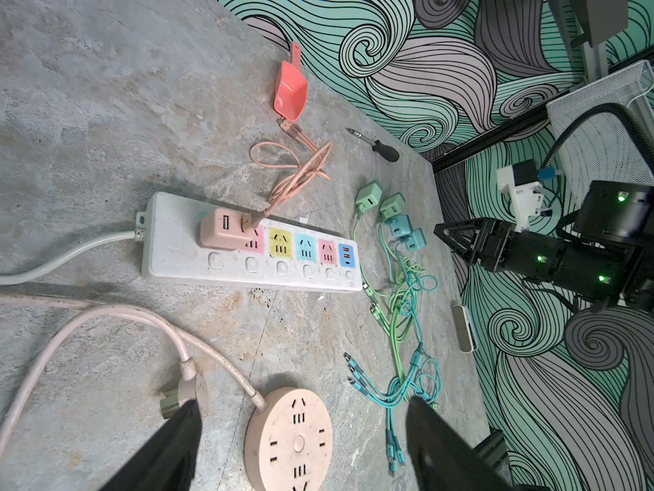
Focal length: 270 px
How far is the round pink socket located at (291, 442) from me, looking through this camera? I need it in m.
0.280 meters.
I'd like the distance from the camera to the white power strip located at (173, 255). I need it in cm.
24.3 centimeters.
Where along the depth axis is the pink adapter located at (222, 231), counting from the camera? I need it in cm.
23.8 centimeters.
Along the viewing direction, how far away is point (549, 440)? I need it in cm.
67.7 centimeters.
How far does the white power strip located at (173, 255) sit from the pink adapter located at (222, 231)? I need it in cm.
5.3 centimeters.
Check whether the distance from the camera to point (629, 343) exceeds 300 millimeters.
Yes.
